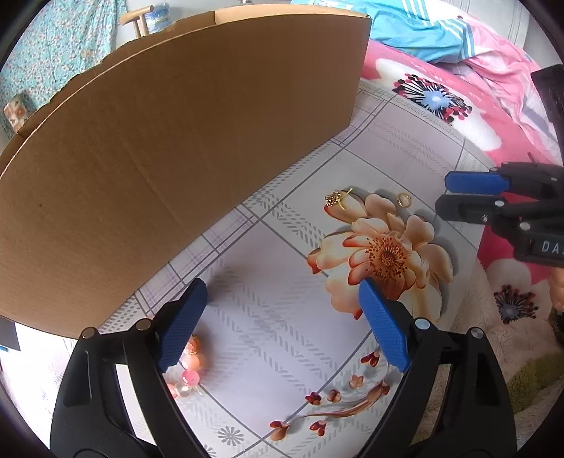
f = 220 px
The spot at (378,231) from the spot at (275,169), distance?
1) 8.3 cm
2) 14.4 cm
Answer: 1)
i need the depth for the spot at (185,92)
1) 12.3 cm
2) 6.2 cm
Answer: 2)
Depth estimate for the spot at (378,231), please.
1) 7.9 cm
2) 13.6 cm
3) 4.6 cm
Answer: 2)
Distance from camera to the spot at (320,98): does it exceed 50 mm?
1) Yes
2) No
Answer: 1)
